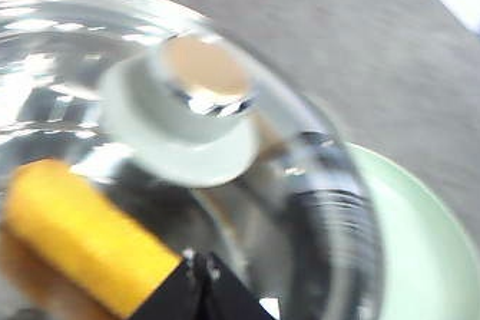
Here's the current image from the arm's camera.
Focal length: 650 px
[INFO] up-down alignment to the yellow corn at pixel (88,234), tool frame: Down: 6.3 cm
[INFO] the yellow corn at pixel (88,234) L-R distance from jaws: Left: 5.0 cm
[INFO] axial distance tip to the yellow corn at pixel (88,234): 14.2 cm
